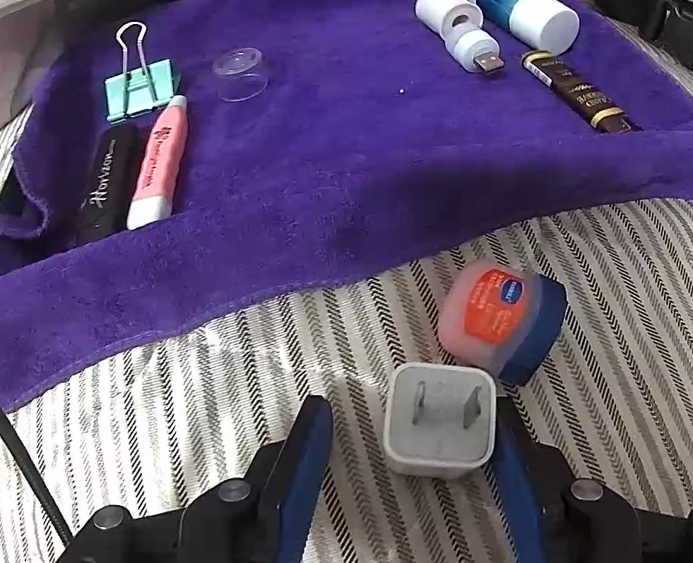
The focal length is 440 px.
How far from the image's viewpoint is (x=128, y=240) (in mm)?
124

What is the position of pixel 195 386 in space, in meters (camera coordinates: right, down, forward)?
(-0.052, 0.035, 0.138)

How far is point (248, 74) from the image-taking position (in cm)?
21.8

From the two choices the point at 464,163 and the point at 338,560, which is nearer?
the point at 338,560

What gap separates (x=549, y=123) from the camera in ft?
0.606

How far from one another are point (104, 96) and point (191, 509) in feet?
0.815

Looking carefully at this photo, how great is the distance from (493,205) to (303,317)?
0.076 meters

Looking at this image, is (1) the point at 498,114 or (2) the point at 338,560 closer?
(2) the point at 338,560

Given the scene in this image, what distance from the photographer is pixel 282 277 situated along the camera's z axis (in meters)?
0.144

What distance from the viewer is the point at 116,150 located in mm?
182

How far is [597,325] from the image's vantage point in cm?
13.5

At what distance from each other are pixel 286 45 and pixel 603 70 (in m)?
0.187

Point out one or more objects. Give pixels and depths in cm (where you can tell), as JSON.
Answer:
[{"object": "mint binder clip", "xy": [140, 86], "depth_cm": 20.6}, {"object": "white plug adapter", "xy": [441, 429], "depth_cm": 10.4}, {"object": "dark brown tube", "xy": [581, 93], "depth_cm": 18.4}, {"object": "purple towel", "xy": [344, 160]}, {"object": "pink pen", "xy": [158, 164], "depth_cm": 17.1}, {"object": "black pen", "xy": [107, 185], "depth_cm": 17.0}]

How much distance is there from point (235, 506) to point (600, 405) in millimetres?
115

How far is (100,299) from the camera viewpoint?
0.132 metres

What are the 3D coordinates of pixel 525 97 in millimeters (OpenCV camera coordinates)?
(89, -96, 195)

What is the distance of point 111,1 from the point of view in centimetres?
23.8

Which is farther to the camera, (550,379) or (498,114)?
(498,114)
